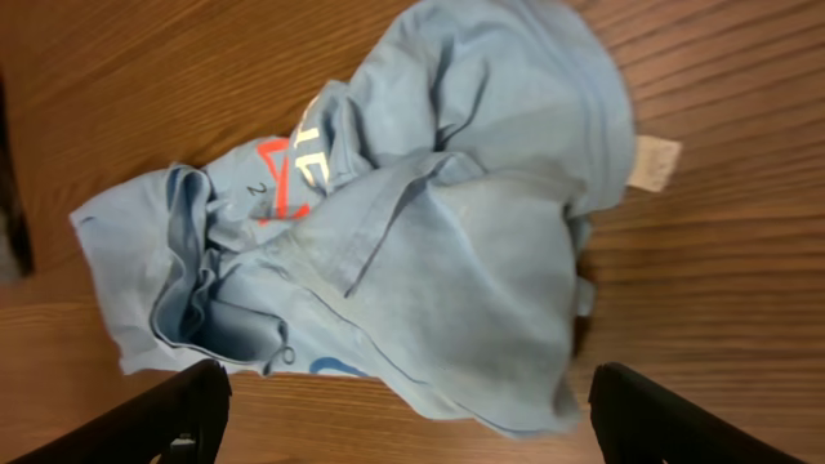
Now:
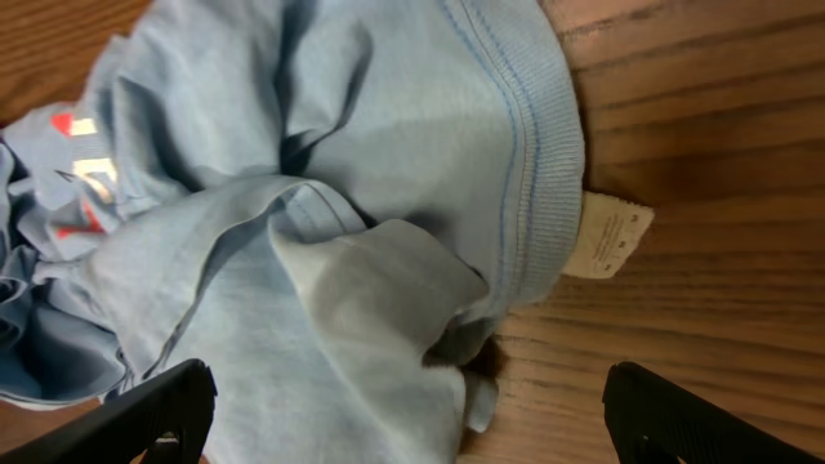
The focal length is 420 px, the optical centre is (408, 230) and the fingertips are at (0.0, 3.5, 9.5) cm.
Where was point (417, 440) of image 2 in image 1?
[545, 309]
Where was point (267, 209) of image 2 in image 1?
[432, 170]
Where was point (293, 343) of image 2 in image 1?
[449, 263]
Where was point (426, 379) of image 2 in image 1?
[549, 263]
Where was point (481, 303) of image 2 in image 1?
[581, 201]
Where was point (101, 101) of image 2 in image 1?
[322, 117]
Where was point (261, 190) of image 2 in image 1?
[427, 159]
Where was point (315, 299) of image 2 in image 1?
[466, 223]
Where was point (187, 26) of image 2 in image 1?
[391, 64]
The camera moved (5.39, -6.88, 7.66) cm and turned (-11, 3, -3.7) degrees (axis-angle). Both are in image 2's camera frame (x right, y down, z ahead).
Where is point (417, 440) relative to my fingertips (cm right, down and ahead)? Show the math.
Same point in image 1: (545, 309)
Lens distortion: small
Without the rotation = (545, 309) rotated by (11, -3, 3.7) degrees = (516, 235)
Parallax in y = 235 - 440 = -205 px
Pixels from centre = 235 - 230 = 5 px
Depth = (focal length × move down - pixels from centre × move ahead) / parallax = (420 × (-6.88) - 5 × 7.66) / (-205) = (-2889.6 - 38.3) / (-205) = -2927.9 / (-205) = 14.3 cm
Right of the camera = (x - centre x) × depth / focal length = (417 - 408) × 14.3 / 420 = 0.3 cm
Down from the camera = (y - centre y) × depth / focal length = (440 - 230) × 14.3 / 420 = 7.2 cm
From the fingertips = (right, down, depth) - fingertips = (0.3, 7.2, 14.3) - (0.0, 3.5, 9.5) = (0.3, 3.7, 4.8) cm
Between the fingers? no
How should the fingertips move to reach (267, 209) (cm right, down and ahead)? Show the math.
Same point in image 1: (432, 170)
Lens distortion: small
Without the rotation = (432, 170) rotated by (11, -3, 3.7) degrees = (417, 86)
Parallax in x = 417 - 267 = 150 px
Pixels from centre = 417 - 408 = 9 px
Depth = (focal length × move right - pixels from centre × move ahead) / parallax = (420 × 5.39 - 9 × 7.66) / 150 = (2263.8 - 68.94) / 150 = 2194.86 / 150 = 14.6 cm
Right of the camera = (x - centre x) × depth / focal length = (267 - 408) × 14.6 / 420 = -4.9 cm
Down from the camera = (y - centre y) × depth / focal length = (209 - 230) × 14.6 / 420 = -0.7 cm
From the fingertips = (right, down, depth) - fingertips = (-4.9, -0.7, 14.6) - (0.0, 3.5, 9.5) = (-4.9, -4.2, 5.1) cm
Between the fingers? no
